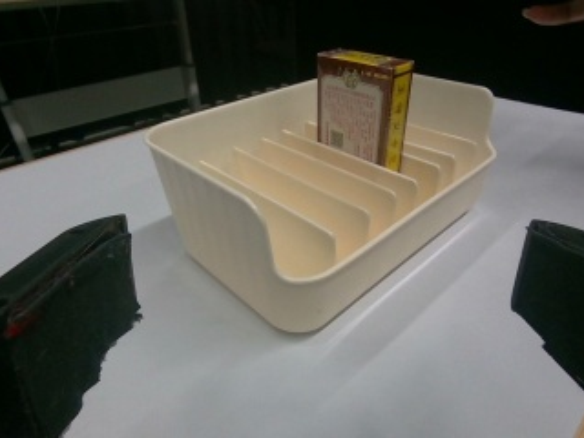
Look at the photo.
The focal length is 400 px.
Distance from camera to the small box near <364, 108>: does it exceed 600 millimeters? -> No.
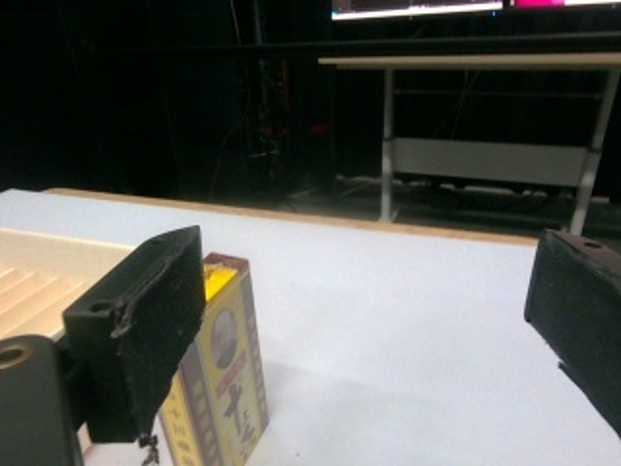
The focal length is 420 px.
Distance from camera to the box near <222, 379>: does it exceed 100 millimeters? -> Yes.
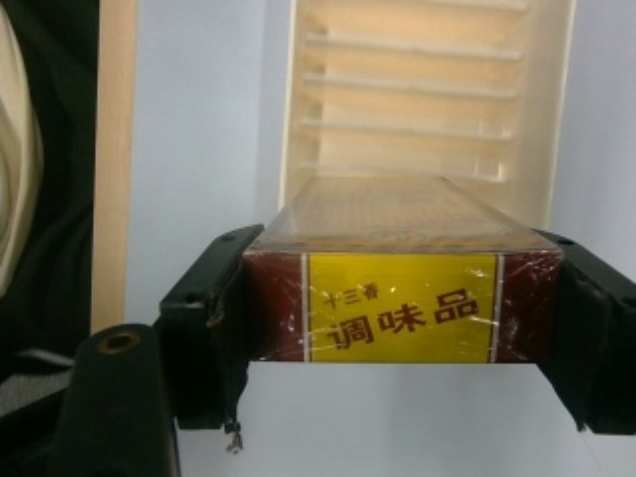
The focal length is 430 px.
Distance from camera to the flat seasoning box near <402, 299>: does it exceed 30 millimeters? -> Yes.
